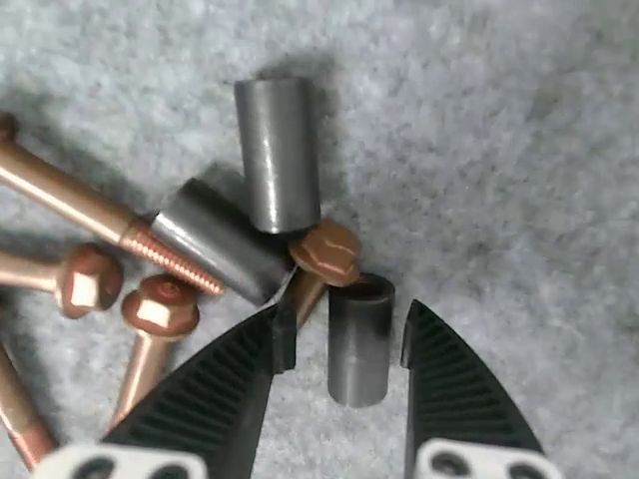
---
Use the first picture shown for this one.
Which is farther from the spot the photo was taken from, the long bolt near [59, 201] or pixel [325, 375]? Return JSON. {"result": "pixel [325, 375]"}
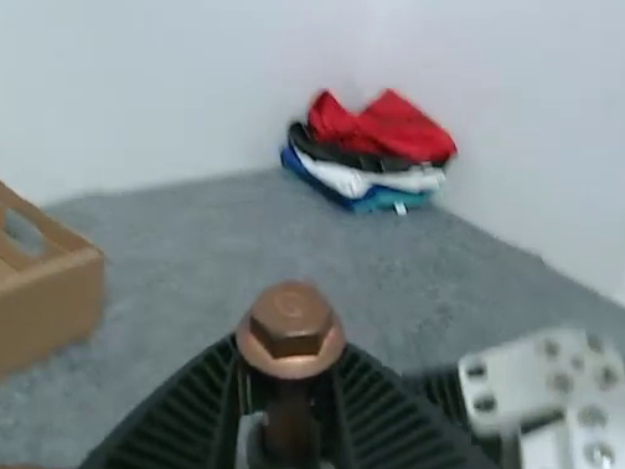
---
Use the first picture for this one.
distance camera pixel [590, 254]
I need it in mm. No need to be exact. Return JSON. {"result_mm": 129}
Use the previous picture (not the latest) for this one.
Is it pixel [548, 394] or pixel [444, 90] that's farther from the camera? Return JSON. {"result": "pixel [548, 394]"}
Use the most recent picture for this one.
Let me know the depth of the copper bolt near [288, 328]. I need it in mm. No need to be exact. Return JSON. {"result_mm": 110}
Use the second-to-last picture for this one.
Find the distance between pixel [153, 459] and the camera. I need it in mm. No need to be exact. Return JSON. {"result_mm": 72}
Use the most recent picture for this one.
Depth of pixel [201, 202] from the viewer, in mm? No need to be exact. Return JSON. {"result_mm": 598}
